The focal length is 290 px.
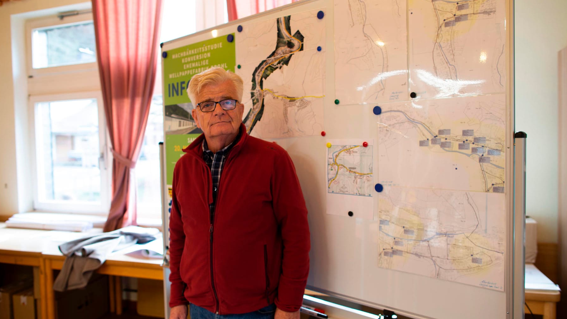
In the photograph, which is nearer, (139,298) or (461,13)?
(461,13)

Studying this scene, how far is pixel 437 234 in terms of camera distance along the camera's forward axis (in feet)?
3.24

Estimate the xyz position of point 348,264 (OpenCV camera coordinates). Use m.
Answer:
(0.26, 0.41, 1.15)

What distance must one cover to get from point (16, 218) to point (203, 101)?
9.73 ft

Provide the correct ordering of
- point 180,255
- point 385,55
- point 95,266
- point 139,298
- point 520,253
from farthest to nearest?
point 139,298 → point 95,266 → point 180,255 → point 385,55 → point 520,253

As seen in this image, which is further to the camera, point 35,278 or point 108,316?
point 108,316

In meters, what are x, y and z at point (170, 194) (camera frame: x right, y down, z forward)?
(-0.65, 0.20, 1.67)

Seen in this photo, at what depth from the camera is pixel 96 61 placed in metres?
2.81

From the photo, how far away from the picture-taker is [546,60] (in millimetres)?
1682

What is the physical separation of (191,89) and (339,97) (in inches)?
22.8

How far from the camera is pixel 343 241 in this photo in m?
1.16

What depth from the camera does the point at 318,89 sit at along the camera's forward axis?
1.19 metres

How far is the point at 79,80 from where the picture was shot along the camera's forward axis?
113 inches

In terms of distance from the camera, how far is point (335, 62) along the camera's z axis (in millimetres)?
1153

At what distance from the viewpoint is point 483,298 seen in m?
0.94

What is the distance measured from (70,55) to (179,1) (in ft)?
4.40

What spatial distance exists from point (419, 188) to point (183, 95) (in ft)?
4.17

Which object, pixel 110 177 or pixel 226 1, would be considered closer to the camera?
pixel 226 1

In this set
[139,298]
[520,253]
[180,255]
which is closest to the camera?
[520,253]

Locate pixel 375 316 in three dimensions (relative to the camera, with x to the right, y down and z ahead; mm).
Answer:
(352, 602, 1119)

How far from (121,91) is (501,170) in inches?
109

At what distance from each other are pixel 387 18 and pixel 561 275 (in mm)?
1798

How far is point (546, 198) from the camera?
172 centimetres
